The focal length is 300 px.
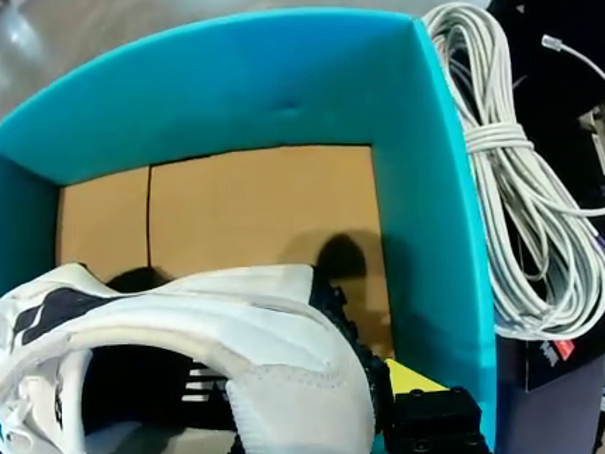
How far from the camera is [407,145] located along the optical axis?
0.555 ft

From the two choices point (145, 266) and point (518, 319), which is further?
point (145, 266)

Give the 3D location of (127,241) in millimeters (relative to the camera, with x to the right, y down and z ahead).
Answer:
(-170, 9, 249)

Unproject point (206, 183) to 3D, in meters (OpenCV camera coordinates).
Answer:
(-0.088, -0.040, 0.256)

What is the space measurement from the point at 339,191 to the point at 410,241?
89mm

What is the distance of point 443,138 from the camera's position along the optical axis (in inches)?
4.82

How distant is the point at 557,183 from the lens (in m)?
0.179

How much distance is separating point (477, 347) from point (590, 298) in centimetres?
14.2

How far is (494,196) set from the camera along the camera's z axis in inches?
7.93

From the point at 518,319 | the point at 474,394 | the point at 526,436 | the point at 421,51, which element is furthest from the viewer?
the point at 526,436

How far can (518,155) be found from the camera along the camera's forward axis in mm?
202

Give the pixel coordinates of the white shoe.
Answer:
[175,357]

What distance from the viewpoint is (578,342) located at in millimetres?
203

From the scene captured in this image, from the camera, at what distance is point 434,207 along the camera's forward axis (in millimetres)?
141

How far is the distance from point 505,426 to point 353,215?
0.918 ft

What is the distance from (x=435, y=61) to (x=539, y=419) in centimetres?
37.5

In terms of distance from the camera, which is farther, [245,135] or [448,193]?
[245,135]

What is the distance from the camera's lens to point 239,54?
153 millimetres
